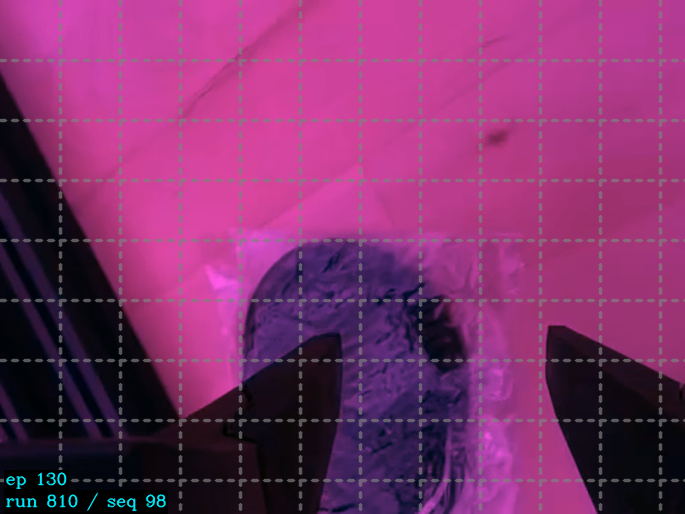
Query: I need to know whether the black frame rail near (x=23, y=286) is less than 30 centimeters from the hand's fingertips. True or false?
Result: true
